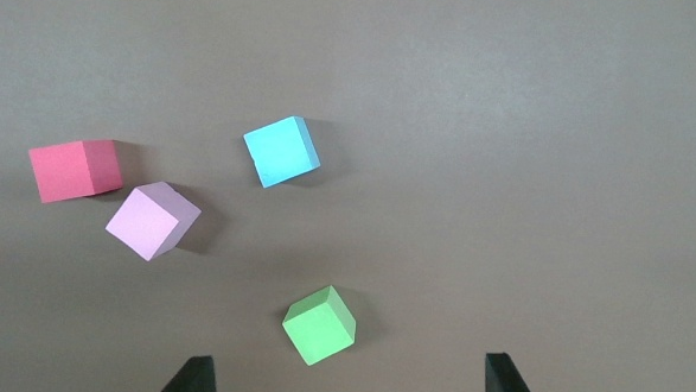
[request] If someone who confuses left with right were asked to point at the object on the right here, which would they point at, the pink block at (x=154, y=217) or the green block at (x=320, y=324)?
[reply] the pink block
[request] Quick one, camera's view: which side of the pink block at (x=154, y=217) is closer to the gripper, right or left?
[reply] right
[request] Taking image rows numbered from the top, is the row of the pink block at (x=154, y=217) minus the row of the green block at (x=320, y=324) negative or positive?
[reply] negative
